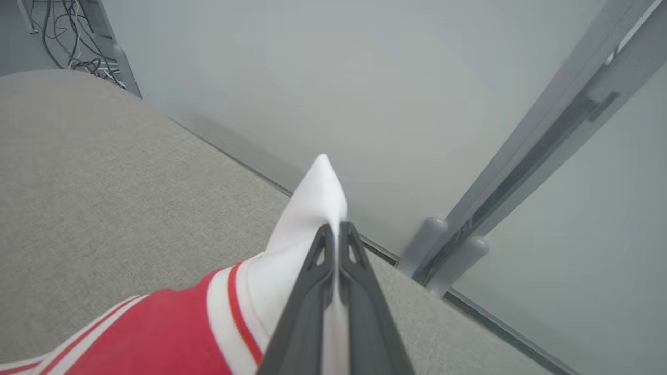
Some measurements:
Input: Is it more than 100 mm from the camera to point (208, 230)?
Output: Yes.
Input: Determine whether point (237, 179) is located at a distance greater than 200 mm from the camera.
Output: Yes.
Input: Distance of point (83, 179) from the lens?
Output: 241 mm.
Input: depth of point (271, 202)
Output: 277 mm.
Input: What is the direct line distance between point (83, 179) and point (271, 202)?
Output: 180 mm.
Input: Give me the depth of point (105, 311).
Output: 165 mm.
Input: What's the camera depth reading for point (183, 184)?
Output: 265 mm.
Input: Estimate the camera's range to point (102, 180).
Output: 245 mm.
